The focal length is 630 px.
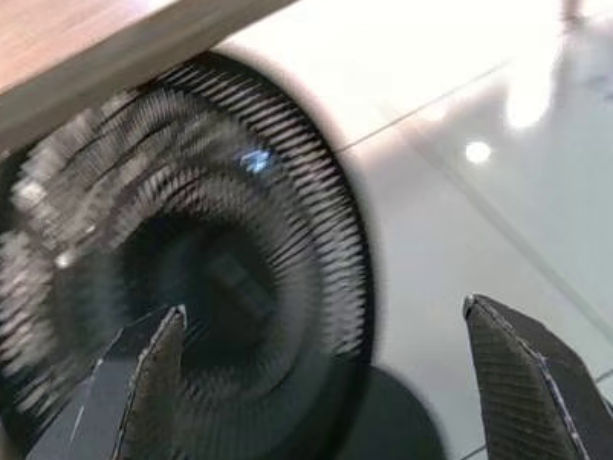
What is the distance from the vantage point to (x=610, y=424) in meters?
0.075

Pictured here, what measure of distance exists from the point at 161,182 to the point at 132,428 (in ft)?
1.032

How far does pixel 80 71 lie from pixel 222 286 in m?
0.230

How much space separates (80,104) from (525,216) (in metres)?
0.805

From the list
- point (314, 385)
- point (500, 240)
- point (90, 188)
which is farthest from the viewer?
point (500, 240)

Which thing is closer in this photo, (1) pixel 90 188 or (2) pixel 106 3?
(2) pixel 106 3

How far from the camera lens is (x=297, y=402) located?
43.0cm

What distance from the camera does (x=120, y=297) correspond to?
1.159ft

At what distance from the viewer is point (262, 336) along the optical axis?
415 millimetres

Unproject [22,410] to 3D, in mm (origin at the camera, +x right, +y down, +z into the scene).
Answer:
(-143, 91, 302)

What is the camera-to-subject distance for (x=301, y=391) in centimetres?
43.3

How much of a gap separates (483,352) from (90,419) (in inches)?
2.42

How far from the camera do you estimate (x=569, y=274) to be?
840 millimetres

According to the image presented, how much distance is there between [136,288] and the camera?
0.361 meters

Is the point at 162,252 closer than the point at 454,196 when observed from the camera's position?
Yes

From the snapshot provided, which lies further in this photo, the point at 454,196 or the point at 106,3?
the point at 454,196

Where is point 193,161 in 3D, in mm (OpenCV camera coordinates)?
(-72, -44, 392)

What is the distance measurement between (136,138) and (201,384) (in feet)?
0.519

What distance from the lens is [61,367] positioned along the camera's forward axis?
1.062 ft

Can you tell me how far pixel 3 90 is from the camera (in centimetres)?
17.6

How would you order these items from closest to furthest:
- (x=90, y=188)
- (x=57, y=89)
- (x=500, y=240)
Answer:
(x=57, y=89)
(x=90, y=188)
(x=500, y=240)

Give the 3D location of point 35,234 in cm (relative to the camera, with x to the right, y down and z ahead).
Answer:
(-14.5, 0.3, 32.2)

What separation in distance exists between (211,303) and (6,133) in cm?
22.1
